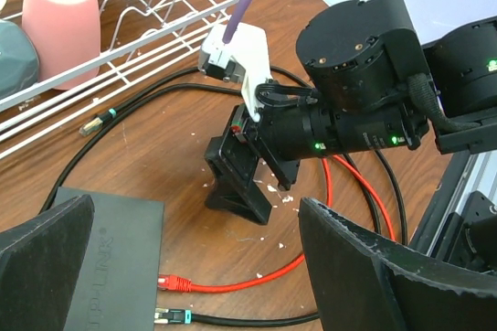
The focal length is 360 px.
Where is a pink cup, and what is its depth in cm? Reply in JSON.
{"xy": [60, 21], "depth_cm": 31.1}
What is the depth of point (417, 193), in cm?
52.2
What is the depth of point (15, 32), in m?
0.312
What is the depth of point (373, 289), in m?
0.081
